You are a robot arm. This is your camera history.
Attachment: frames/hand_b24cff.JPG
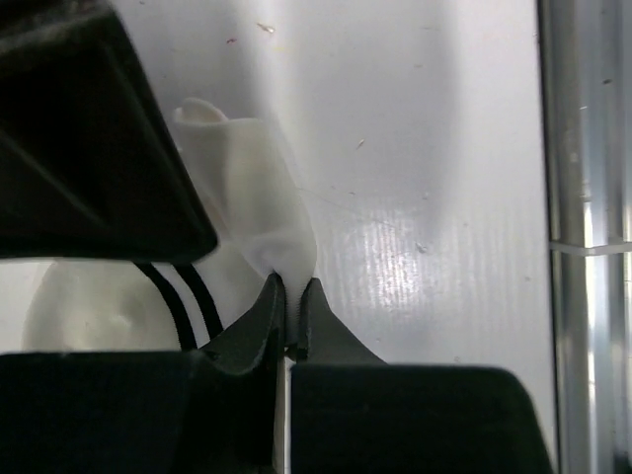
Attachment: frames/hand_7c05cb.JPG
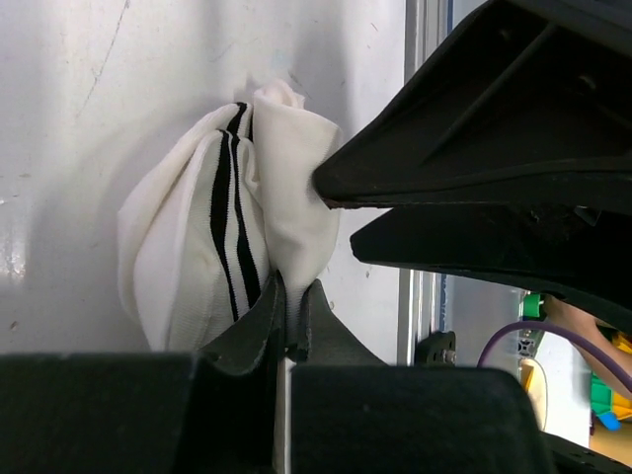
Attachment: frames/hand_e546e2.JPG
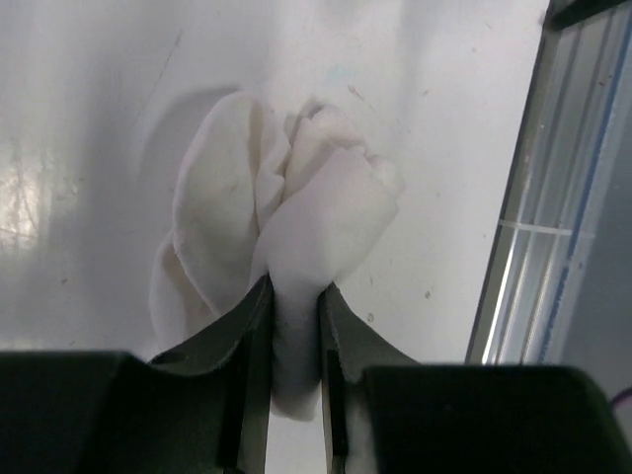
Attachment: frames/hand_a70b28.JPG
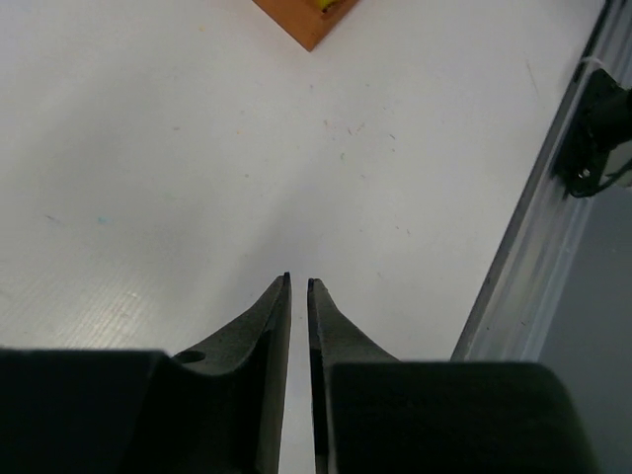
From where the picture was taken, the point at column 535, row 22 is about 21.4 in away.
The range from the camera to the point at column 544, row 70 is 21.0 in.
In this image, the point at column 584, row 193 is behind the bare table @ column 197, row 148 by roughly 5.8 in.
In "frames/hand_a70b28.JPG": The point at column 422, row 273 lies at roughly 16.2 in from the camera.
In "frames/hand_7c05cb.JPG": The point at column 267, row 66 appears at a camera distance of 5.9 in.
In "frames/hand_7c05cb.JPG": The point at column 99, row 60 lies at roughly 3.9 in from the camera.
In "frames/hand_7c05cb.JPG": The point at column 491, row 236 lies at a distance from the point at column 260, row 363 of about 4.5 in.
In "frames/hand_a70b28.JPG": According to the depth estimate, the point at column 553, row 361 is 17.7 in from the camera.
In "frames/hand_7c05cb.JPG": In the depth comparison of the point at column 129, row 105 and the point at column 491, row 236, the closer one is the point at column 129, row 105.
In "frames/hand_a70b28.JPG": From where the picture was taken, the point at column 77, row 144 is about 12.6 in away.
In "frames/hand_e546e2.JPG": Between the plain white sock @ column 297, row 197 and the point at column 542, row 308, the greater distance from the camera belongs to the point at column 542, row 308.
